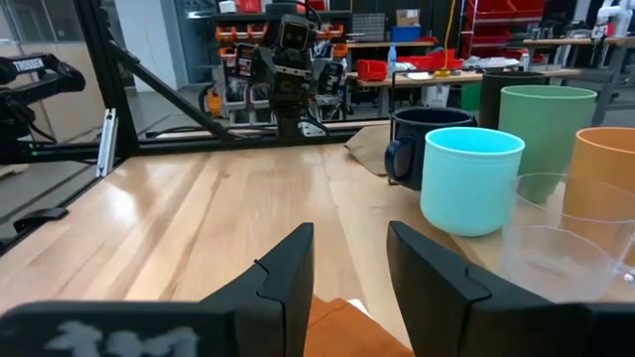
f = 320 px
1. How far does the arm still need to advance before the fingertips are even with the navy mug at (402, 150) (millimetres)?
277 millimetres
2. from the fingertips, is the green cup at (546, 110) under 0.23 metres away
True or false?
false
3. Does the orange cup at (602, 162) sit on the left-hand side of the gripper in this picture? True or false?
false
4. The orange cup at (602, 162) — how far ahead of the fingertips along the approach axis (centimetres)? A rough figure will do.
13 centimetres
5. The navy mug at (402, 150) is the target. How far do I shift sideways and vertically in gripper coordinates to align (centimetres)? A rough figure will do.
right by 9 centimetres; down by 5 centimetres
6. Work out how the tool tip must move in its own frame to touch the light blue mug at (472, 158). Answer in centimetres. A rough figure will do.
right by 12 centimetres; down by 2 centimetres; forward by 16 centimetres
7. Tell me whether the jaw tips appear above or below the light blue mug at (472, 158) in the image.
below
